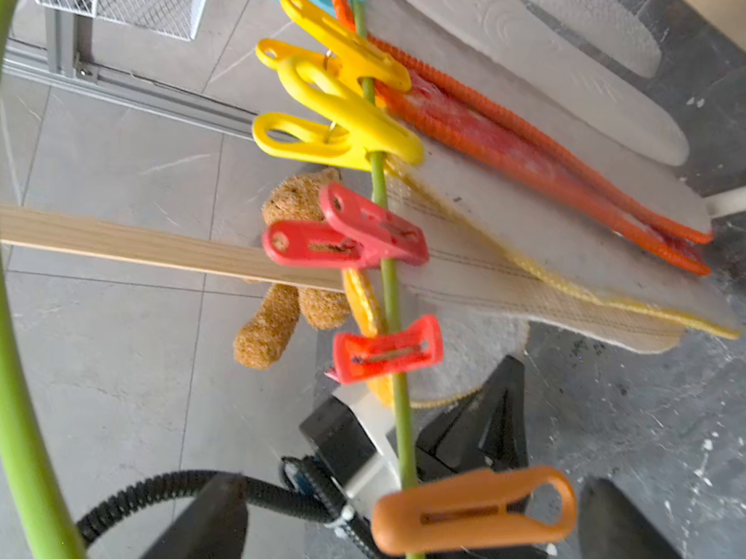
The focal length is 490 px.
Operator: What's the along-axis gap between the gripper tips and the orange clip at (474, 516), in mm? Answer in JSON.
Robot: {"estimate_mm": 26}
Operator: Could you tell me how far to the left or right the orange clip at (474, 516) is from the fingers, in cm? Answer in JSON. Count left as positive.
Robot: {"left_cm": -1.5}
